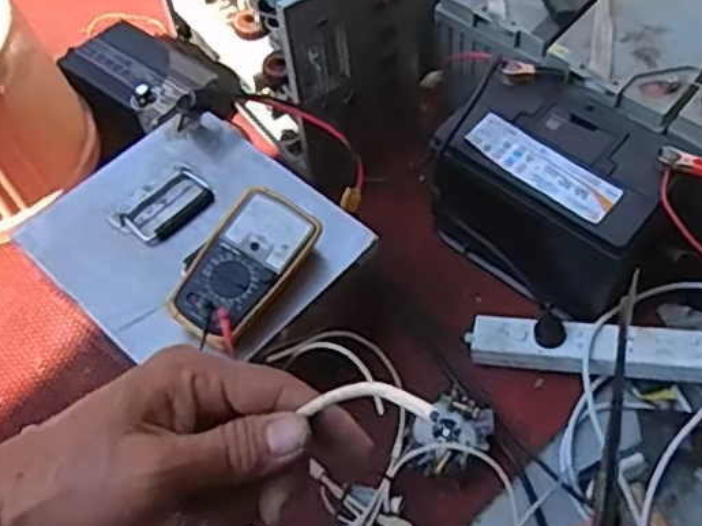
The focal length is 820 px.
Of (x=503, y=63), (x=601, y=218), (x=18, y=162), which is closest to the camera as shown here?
(x=601, y=218)

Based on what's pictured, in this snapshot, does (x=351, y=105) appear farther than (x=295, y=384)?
Yes

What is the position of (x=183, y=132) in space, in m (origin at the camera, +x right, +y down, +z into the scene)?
(-0.200, -0.157, 0.982)

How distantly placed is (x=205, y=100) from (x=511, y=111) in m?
0.352

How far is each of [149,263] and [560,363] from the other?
465 millimetres

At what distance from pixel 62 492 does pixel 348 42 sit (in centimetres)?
72.4

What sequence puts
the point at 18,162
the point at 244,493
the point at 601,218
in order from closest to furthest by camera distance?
the point at 244,493, the point at 601,218, the point at 18,162

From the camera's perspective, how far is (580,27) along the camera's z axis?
3.180 ft

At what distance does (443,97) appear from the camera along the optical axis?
114.6 centimetres

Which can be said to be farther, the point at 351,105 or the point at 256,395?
the point at 351,105

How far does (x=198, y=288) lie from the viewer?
81.1 cm

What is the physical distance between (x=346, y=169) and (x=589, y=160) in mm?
316

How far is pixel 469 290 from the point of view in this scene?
1.033 meters

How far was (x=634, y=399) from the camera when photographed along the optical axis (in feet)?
3.021

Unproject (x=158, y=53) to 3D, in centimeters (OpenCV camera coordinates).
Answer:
(-28.2, -30.9, 119.8)

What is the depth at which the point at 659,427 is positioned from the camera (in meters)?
0.885

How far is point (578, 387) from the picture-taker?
3.026 ft

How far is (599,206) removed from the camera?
844 millimetres

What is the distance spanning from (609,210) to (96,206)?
559 millimetres

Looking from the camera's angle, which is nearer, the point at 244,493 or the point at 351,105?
the point at 244,493

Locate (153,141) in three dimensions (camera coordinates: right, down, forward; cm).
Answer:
(-23.4, -14.6, 97.5)

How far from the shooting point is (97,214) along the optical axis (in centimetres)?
91.7

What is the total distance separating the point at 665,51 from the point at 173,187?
0.598 metres
